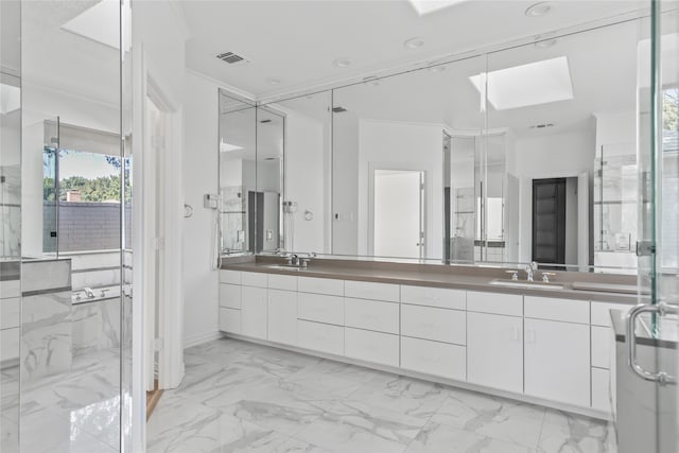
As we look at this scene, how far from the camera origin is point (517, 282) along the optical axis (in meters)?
2.74

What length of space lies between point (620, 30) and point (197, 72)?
11.3 ft

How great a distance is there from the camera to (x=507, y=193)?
9.72ft

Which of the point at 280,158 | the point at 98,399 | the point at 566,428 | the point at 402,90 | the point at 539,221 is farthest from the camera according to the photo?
the point at 280,158

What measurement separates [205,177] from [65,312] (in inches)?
119

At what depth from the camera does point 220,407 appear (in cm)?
246

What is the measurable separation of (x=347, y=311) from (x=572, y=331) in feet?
5.26

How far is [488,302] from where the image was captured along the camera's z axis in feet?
8.52

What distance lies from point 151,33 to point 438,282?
242 centimetres

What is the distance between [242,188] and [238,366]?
182 cm

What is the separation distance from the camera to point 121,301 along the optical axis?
1.31 m

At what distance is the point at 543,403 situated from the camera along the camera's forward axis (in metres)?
2.48

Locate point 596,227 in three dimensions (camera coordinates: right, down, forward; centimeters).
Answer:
(174, 1, 260)

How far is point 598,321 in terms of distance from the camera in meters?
2.28

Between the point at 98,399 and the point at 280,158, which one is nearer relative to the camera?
the point at 98,399

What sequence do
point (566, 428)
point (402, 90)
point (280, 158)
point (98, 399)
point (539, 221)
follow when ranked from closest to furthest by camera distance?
1. point (98, 399)
2. point (566, 428)
3. point (539, 221)
4. point (402, 90)
5. point (280, 158)

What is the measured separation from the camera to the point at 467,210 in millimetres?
3117

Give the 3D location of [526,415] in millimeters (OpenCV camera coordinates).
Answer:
(1167, 1177, 2395)

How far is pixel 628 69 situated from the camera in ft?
8.37

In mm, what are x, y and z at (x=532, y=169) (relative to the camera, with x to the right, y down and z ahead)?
(1418, -422, 2830)

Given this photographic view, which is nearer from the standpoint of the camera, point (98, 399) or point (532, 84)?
point (98, 399)

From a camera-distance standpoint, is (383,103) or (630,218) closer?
(630,218)

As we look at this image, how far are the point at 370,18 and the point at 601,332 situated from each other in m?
2.54
